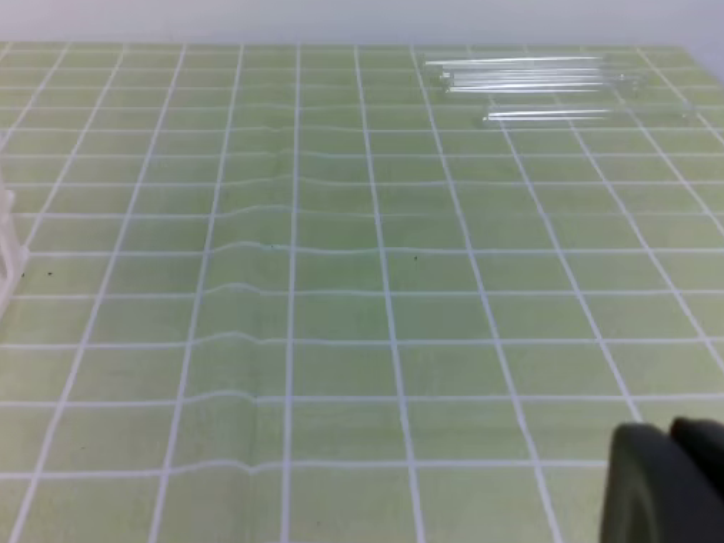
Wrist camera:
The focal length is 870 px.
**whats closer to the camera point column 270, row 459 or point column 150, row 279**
Point column 270, row 459

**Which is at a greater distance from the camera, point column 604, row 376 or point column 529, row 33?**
Point column 529, row 33

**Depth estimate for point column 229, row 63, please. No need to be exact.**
69 cm

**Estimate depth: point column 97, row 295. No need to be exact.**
41 cm

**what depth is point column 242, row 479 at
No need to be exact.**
32 cm

